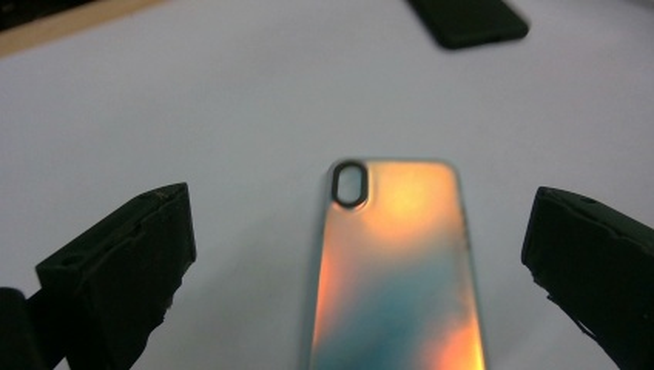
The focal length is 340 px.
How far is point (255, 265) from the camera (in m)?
0.175
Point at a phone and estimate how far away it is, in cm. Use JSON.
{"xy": [395, 322], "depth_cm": 15.6}
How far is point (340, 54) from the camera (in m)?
0.269
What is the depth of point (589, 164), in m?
0.201
